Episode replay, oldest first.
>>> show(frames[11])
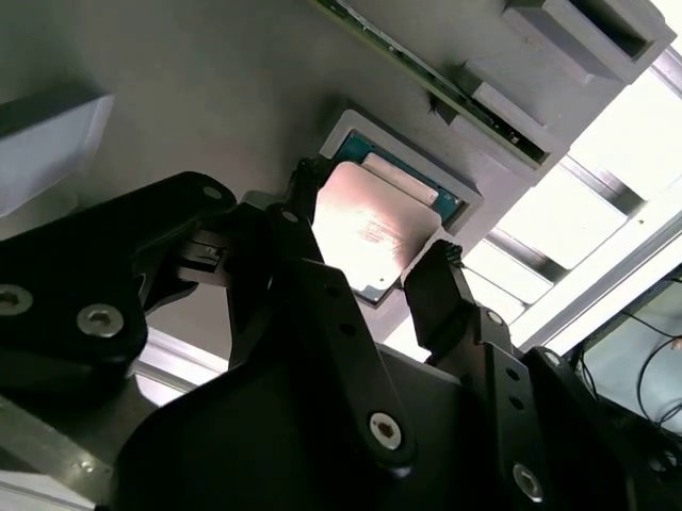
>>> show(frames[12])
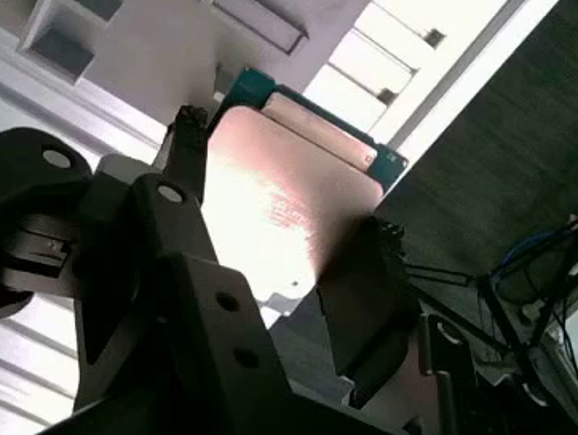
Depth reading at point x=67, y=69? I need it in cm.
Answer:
30.9
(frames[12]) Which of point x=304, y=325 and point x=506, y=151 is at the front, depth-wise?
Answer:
point x=506, y=151
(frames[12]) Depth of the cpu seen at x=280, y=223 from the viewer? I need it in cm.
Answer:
15.0
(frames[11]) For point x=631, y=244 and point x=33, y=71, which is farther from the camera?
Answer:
point x=631, y=244
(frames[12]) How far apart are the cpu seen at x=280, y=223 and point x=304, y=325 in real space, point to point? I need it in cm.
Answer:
141.5
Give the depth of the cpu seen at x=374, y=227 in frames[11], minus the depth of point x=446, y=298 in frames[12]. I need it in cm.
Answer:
-124.2
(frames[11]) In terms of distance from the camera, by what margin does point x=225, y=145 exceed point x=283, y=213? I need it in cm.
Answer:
3.8
